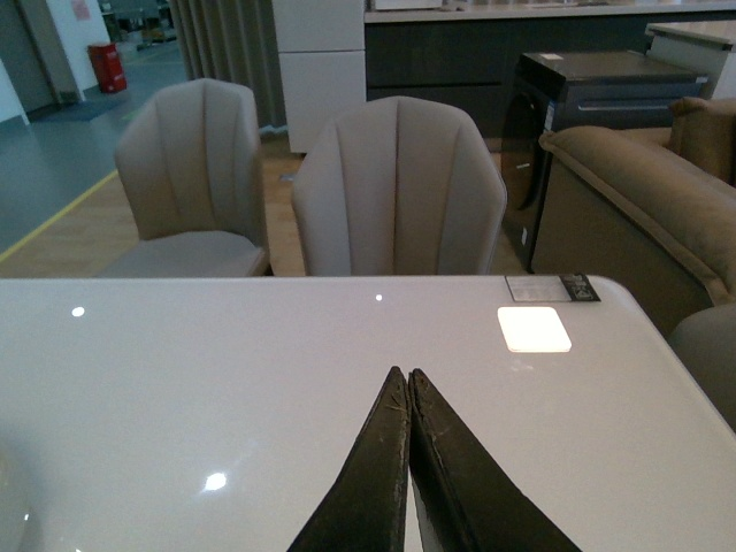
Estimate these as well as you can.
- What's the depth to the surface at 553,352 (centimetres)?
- 62.6 centimetres
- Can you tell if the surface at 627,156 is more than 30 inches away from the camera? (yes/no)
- Yes
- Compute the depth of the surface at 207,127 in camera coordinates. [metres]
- 1.294 metres
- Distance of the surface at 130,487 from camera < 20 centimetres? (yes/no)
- No
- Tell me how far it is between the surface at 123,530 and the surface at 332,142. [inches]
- 31.3 inches
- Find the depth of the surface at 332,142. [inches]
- 39.1 inches
